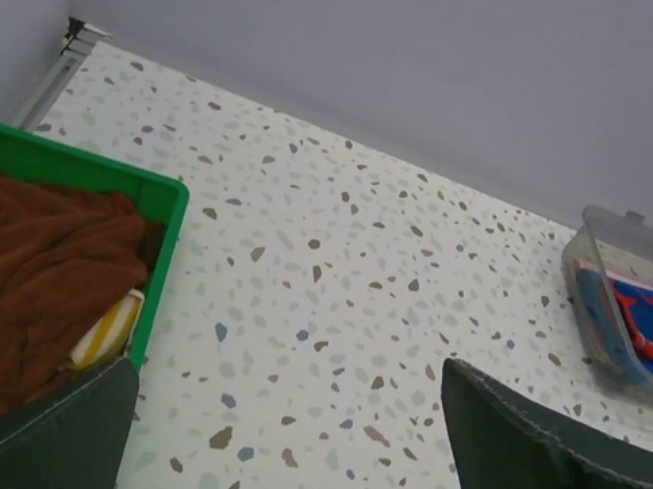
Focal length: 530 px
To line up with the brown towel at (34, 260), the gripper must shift left.
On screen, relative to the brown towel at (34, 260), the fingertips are lower.
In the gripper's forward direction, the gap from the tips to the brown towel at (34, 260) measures 21.2 cm.
